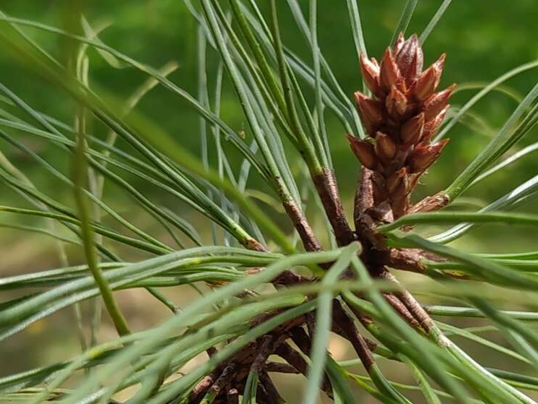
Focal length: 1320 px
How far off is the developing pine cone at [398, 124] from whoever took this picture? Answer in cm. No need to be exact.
19 cm
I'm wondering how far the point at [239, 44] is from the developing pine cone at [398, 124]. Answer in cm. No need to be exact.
3 cm
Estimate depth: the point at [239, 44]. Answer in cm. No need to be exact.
20 cm
